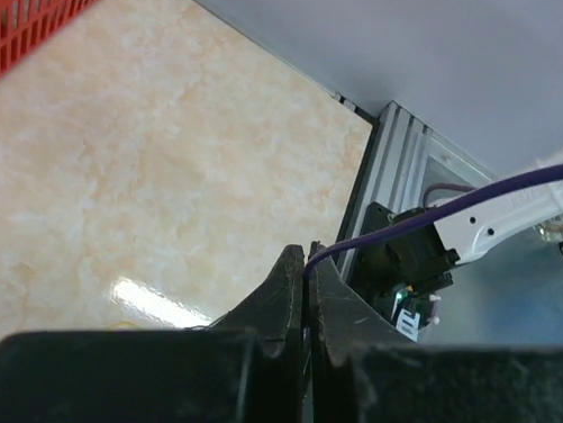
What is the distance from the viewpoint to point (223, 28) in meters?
0.628

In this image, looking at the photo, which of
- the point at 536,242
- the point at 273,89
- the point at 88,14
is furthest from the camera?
the point at 536,242

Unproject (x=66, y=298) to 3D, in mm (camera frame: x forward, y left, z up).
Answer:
(407, 194, -79)

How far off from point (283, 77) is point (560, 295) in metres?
0.590

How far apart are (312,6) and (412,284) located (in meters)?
0.427

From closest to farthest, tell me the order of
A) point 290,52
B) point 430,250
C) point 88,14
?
point 430,250
point 88,14
point 290,52

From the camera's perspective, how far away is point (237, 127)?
0.570 metres

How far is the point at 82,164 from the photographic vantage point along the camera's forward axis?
0.461 metres

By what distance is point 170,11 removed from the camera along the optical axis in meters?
0.596

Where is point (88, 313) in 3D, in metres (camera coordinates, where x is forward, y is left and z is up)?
(0.410, 0.176, -0.092)

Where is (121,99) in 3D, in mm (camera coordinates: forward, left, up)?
(510, 183, 129)

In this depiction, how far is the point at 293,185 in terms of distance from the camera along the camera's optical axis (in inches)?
22.60

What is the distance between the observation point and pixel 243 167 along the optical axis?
0.549 m

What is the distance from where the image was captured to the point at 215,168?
1.741ft

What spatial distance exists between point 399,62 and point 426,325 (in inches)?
15.40

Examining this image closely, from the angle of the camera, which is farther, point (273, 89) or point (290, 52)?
point (290, 52)

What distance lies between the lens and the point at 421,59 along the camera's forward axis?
646mm

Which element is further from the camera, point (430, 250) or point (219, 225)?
point (219, 225)

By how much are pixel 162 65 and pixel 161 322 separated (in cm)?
31.6

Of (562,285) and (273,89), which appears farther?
(562,285)

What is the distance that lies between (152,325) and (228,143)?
23.8 cm

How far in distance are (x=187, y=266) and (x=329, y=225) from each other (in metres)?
0.197

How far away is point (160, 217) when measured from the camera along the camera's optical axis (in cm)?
47.6
